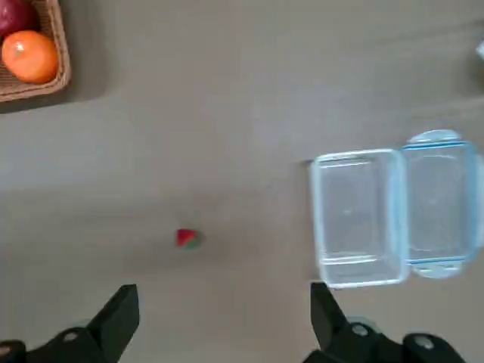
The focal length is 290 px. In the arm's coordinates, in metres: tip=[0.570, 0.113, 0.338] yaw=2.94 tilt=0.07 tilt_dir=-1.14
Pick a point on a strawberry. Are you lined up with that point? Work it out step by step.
Strawberry: at (187, 239)
Spot straight below the gripper: (246, 203)
Error right in the image ≈ -0.097 m
Error up in the image ≈ -0.058 m
Image right, in the arm's axes = (cos(yaw), sin(yaw)) = (cos(2.94), sin(2.94)) = (-0.980, 0.200)
Image up, in the arm's axes = (-sin(yaw), cos(yaw)) = (-0.200, -0.980)
Move = error right · image right + error up · image up = -0.097 · (-0.980, 0.200) + (-0.058) · (-0.200, -0.980) = (0.107, 0.037) m
Goal = tip + move = (0.570, 0.113) + (0.107, 0.037) = (0.677, 0.150) m
Distance to move = √(0.107² + 0.037²) = 0.113 m
Lined up (within 0.02 m)? 0.113 ≥ 0.02, so no
